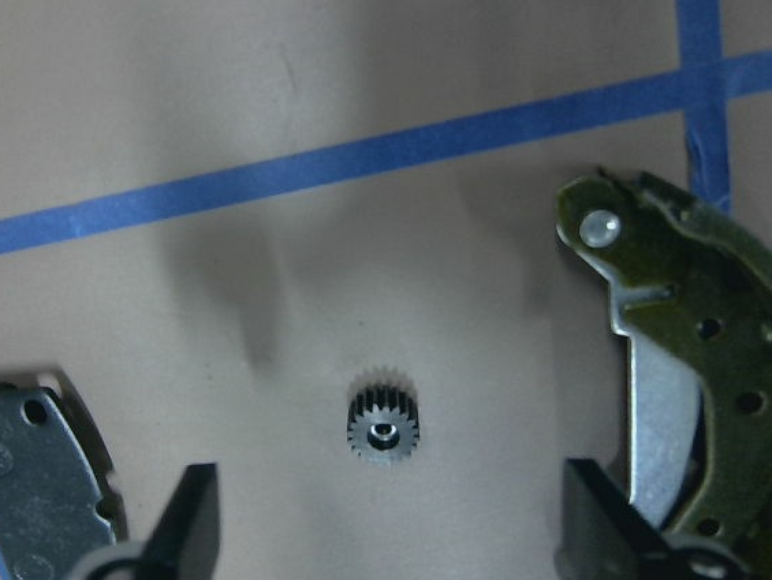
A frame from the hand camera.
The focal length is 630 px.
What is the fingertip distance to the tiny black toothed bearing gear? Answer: 2.7 cm, roughly.
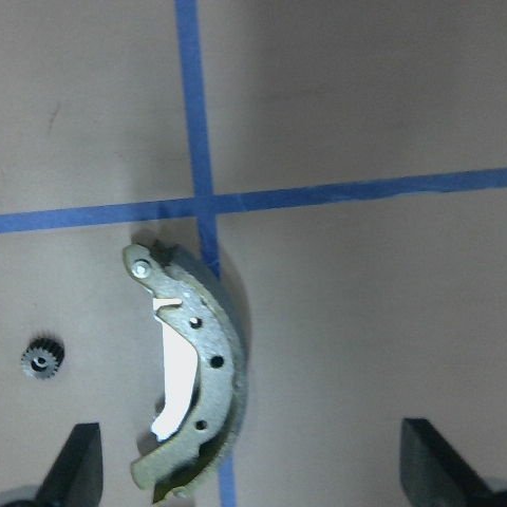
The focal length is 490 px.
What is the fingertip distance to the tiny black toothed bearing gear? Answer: 15.3 cm, roughly.
